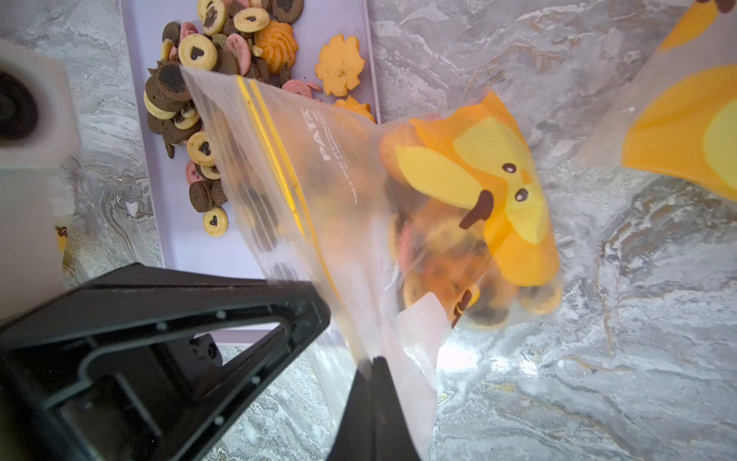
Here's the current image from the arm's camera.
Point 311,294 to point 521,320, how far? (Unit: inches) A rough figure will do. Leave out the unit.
7
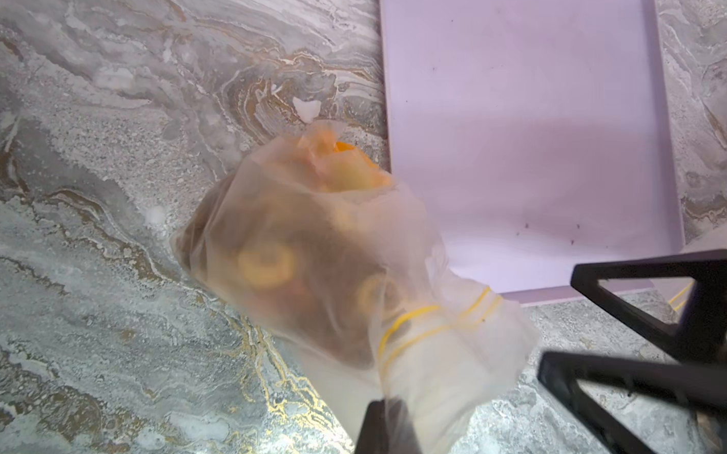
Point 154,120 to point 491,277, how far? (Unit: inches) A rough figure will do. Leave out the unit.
11
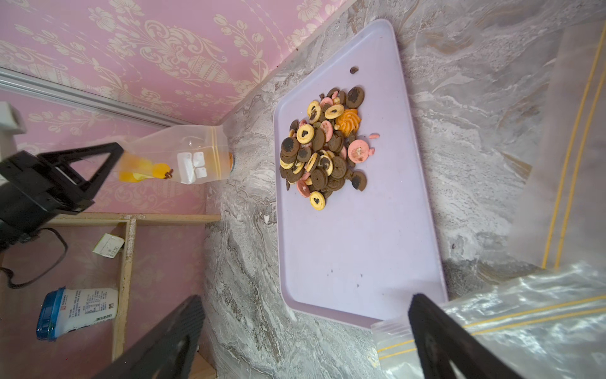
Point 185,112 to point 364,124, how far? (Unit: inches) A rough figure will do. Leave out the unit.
26
